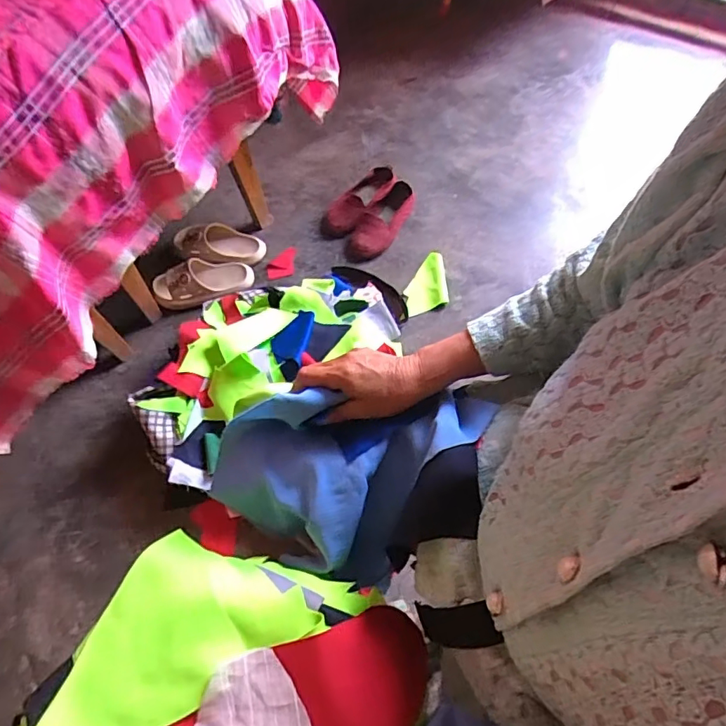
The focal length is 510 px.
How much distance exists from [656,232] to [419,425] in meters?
0.28

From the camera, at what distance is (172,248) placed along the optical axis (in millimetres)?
1198

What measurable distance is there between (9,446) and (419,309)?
820 millimetres

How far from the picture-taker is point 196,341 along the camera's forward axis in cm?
97.2

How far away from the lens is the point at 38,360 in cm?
87.0

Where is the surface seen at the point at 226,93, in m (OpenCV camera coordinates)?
(-0.214, -0.422, 0.805)

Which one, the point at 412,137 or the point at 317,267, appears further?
the point at 412,137

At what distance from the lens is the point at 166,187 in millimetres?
806

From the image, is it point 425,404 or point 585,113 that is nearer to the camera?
point 425,404

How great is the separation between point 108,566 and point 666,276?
949 mm

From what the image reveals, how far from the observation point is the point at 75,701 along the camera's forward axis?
414 mm

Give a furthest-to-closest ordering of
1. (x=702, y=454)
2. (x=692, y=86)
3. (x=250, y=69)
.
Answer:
(x=692, y=86) > (x=250, y=69) > (x=702, y=454)

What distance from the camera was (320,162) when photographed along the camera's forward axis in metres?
1.33

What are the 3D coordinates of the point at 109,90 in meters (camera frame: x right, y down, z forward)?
(-0.335, -0.360, 0.677)

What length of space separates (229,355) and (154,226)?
10.70 inches

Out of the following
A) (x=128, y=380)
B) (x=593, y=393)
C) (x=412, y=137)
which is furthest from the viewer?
(x=412, y=137)

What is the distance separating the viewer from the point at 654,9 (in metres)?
1.48

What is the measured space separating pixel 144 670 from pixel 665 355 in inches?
17.90

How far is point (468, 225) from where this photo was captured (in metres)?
1.20

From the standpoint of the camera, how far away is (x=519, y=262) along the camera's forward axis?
113.5 centimetres

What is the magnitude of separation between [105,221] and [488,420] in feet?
2.13

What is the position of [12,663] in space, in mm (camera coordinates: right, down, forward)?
(-559, 480, 819)

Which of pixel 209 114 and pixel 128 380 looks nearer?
pixel 209 114
